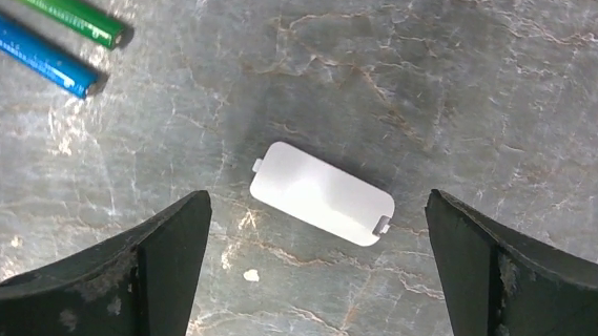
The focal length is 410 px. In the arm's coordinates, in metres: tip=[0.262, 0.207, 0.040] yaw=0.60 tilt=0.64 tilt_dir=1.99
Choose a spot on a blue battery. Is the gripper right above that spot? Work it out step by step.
Blue battery: at (15, 40)
Going straight down, the gripper lands at: (309, 176)
Gap right in the picture ≈ -0.101 m
Gap up in the picture ≈ 0.057 m
Picture right, in the arm's axes = (cos(yaw), sin(yaw)) = (cos(0.60), sin(0.60)) = (0.825, 0.565)
Picture up, in the arm's axes = (-sin(yaw), cos(yaw)) = (-0.565, 0.825)
Move = gap right × picture right + gap up × picture up = -0.101 × (0.825, 0.565) + 0.057 × (-0.565, 0.825) = (-0.116, -0.010) m
Target = tip + move = (0.262, 0.207) + (-0.116, -0.010) = (0.146, 0.197) m
Distance to move = √((-0.116)² + (-0.010)²) = 0.116 m
Lined up (within 0.02 m)? 0.116 ≥ 0.02, so no
